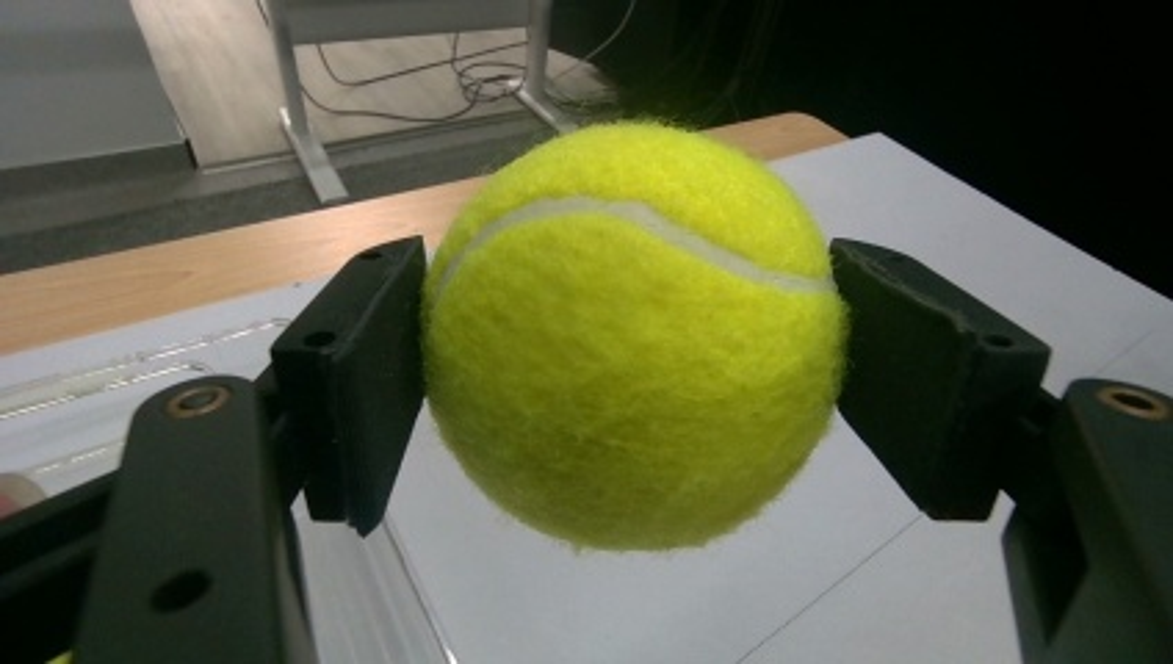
Input: How much distance lies between the white bench at x=886, y=219 and the ball at x=634, y=333, point to point? Answer in mm.
Output: Approx. 518 millimeters
Input: What's the range from the camera to the white bench at x=886, y=219? Answer in mm.
Output: Approx. 520 millimeters
Input: Quick check: width of the ball at x=634, y=333? Answer in mm.
Output: Approx. 66 millimeters
